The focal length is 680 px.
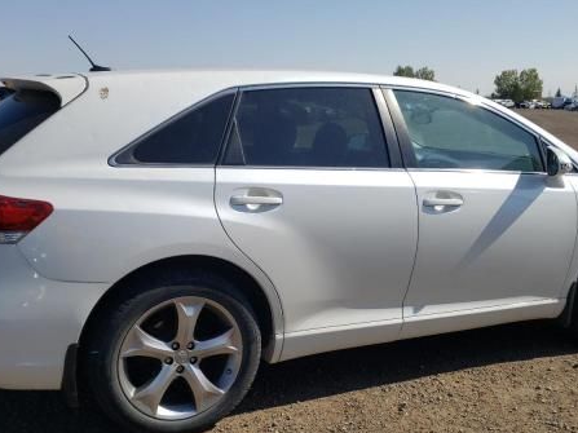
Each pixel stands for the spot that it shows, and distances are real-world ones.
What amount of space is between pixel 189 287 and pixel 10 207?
80cm

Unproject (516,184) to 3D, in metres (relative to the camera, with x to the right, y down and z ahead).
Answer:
(1.28, -0.18, 3.82)

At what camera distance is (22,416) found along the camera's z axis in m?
3.31

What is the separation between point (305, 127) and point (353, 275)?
2.58 feet

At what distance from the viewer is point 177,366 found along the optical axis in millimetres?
3073

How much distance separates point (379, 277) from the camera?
3.46 meters

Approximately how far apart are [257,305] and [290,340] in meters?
0.24

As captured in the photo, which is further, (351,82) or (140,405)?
(351,82)

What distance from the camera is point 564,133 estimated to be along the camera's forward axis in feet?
102

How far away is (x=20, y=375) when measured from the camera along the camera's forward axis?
2811mm

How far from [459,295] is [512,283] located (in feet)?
1.21

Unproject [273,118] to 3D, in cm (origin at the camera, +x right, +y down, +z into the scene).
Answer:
(-8, -48, 338)

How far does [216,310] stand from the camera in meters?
3.12

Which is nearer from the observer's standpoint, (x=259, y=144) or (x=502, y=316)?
(x=259, y=144)

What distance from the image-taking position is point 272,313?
324 centimetres

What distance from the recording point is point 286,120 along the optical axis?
340cm

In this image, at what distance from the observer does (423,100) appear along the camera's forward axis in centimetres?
379

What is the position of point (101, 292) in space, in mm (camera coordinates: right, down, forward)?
(-784, 320, 2835)

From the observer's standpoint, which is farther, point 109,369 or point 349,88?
point 349,88

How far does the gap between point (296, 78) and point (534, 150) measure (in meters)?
1.52

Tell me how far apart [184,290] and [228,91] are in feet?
3.26
